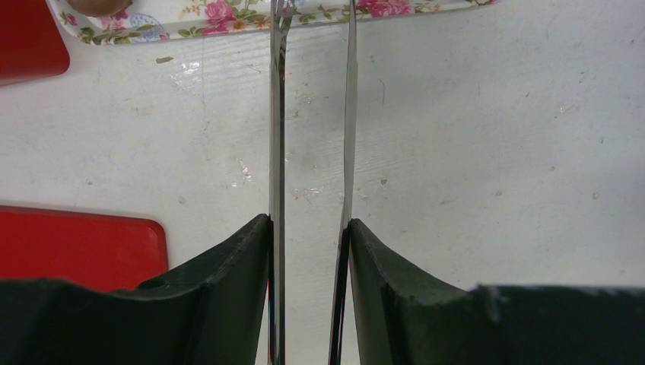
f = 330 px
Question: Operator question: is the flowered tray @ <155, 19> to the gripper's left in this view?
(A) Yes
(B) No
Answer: A

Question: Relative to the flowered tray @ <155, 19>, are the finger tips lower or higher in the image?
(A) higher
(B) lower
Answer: B

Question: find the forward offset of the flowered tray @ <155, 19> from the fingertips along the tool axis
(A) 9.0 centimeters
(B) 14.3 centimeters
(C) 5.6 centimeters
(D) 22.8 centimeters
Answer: B

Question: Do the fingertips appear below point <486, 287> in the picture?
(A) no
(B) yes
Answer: A

